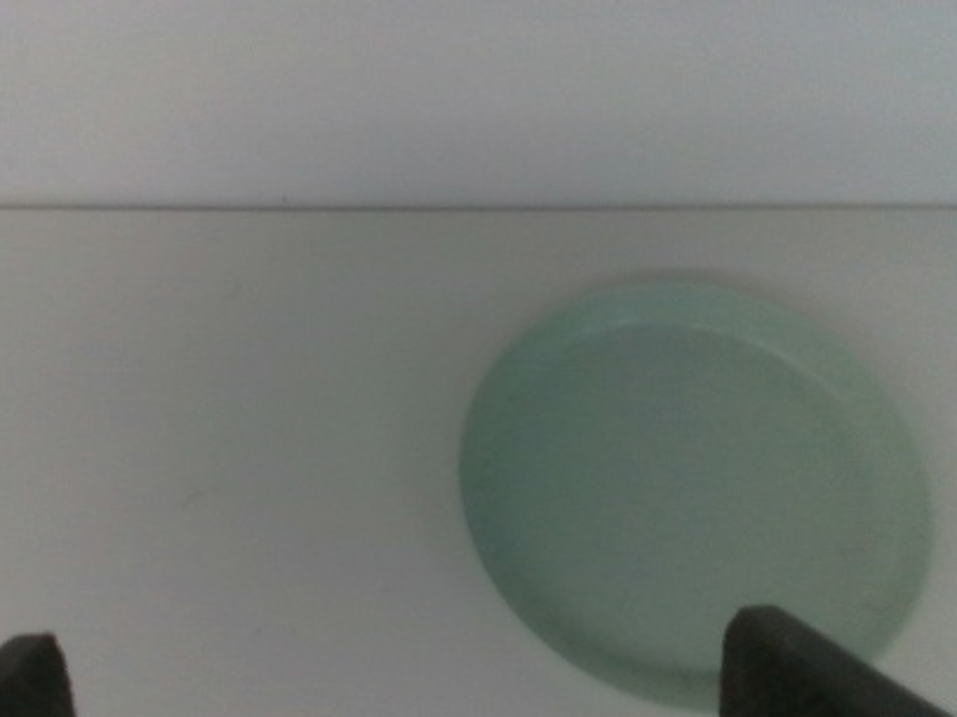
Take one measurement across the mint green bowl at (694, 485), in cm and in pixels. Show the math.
Real span: about 18.1 cm
Edges: (480, 554), (902, 423)
Span in pixels = sqrt((902 - 480)^2 + (554 - 423)^2) = 442 px
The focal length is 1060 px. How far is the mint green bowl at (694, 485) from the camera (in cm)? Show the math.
Depth = focal length * real span / span in pixels = 1060 * 18.1 / 442 = 43.4 cm
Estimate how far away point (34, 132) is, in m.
0.473
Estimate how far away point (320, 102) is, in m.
0.454
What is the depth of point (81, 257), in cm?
49.9
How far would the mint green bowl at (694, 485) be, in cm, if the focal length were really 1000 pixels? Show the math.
Depth = focal length * real span / span in pixels = 1000 * 18.1 / 442 = 41.0 cm
